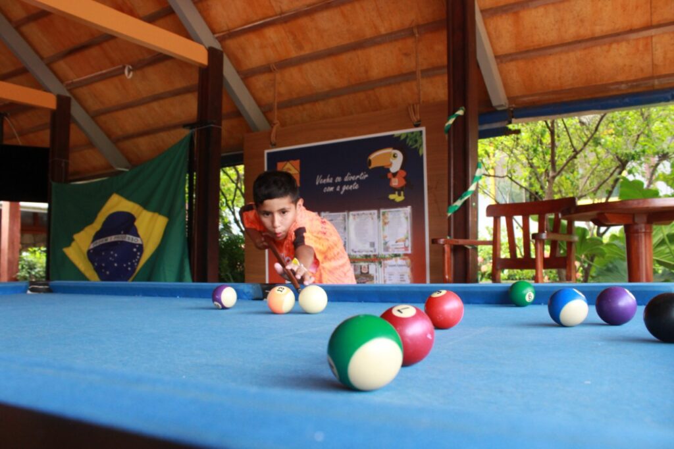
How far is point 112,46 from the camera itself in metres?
5.82

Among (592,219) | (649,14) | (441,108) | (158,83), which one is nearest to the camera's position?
(592,219)

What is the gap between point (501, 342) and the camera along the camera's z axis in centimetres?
108

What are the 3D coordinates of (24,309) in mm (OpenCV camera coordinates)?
(-1079, 294, 1958)

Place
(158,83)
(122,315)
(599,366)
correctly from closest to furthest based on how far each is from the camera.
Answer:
(599,366) → (122,315) → (158,83)

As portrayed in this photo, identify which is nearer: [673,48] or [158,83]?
[673,48]

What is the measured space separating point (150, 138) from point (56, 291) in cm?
373

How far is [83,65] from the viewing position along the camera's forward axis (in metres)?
6.19

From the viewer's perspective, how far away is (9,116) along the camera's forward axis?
7383 millimetres

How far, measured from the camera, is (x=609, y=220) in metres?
2.94

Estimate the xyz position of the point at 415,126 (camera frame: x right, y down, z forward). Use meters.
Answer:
(0.68, -0.85, 4.92)

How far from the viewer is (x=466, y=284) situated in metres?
2.15

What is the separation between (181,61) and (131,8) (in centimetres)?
65

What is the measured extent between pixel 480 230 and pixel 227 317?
759cm

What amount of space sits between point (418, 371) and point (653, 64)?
426 centimetres

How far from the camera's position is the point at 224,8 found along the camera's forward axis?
5141 millimetres

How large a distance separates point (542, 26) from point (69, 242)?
508 cm

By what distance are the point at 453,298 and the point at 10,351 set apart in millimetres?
922

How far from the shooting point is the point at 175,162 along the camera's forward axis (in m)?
5.14

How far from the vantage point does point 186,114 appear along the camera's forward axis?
6039mm

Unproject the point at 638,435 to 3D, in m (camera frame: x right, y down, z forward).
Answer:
(0.23, 0.16, 0.43)

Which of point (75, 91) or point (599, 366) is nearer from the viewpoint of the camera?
point (599, 366)

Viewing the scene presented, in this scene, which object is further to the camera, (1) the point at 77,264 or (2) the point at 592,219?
(1) the point at 77,264
